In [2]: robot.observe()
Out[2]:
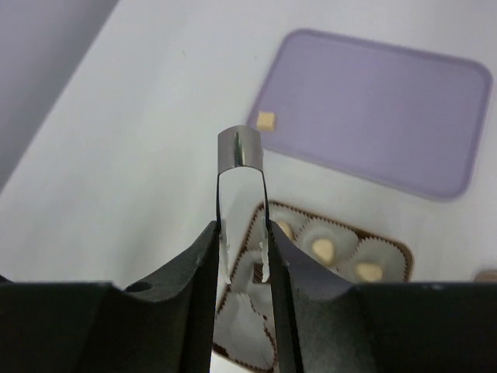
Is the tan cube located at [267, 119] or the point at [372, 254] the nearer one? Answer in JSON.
{"result": "point at [372, 254]"}

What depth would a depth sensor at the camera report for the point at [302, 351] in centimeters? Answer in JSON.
{"result_cm": 6.3}

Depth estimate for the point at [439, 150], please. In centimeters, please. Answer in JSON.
{"result_cm": 40.4}

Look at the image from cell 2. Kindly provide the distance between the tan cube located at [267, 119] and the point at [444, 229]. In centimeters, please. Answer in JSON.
{"result_cm": 27.5}

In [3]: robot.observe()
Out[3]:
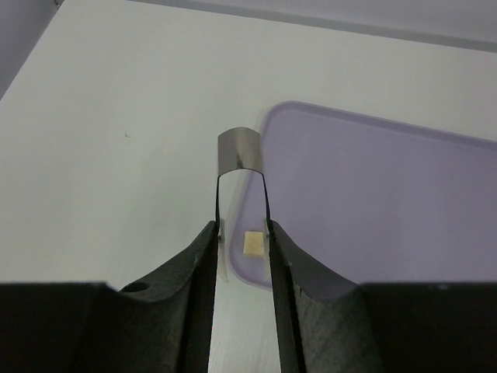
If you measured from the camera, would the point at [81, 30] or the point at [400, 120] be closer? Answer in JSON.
{"result": "point at [400, 120]"}

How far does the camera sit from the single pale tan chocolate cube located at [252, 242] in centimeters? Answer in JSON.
{"result_cm": 30.8}

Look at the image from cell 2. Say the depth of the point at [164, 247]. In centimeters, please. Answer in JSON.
{"result_cm": 42.5}

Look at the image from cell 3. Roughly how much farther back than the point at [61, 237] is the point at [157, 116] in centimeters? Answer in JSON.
{"result_cm": 5.3}

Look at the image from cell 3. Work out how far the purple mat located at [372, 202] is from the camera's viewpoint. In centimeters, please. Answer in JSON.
{"result_cm": 33.1}

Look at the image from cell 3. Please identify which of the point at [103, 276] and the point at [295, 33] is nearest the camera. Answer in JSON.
{"result": "point at [103, 276]"}

